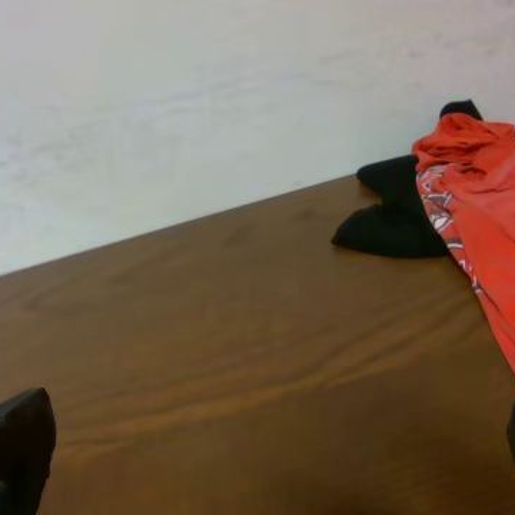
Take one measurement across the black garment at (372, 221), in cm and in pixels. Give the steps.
True size ≈ 9.5 cm
Edge pixels: (333, 235), (423, 204)
Size in the image = √((423 - 333)² + (235 - 204)²) = 95 px
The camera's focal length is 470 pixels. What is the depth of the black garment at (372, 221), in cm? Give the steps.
Distance from the camera = focal length × true size / size in the image = 470 × 9.5 / 95 = 47.0 cm
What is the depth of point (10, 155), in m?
0.553
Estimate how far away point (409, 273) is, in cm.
40.9
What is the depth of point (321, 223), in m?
0.529
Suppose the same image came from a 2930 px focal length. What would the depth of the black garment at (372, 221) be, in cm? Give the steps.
Distance from the camera = focal length × true size / size in the image = 2930 × 9.5 / 95 = 293.0 cm
